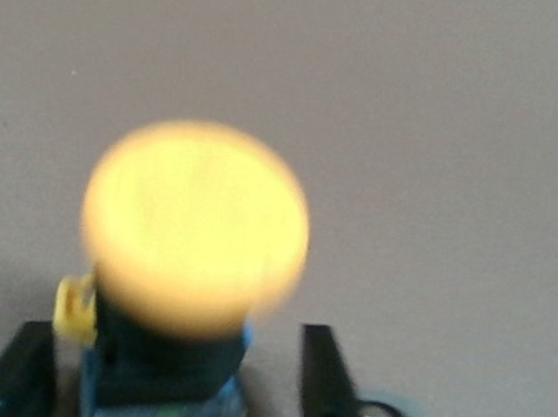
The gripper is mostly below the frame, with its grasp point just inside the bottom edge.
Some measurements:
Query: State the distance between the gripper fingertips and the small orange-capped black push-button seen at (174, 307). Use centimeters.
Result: roughly 6.7 centimeters
